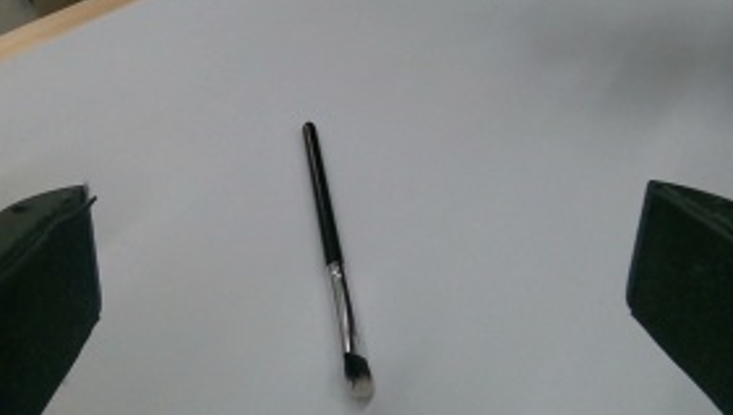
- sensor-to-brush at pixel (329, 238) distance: 23.1 cm
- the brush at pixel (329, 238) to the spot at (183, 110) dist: 13.7 cm
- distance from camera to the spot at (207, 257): 22.8 cm
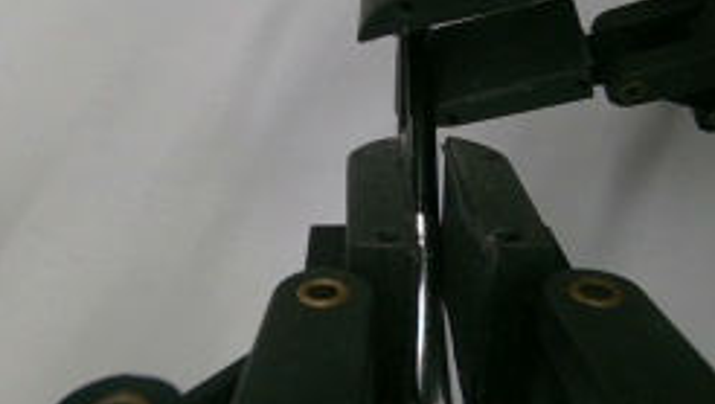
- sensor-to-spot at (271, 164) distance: 20.4 cm
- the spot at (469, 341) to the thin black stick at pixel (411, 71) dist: 4.6 cm
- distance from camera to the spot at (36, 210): 20.4 cm
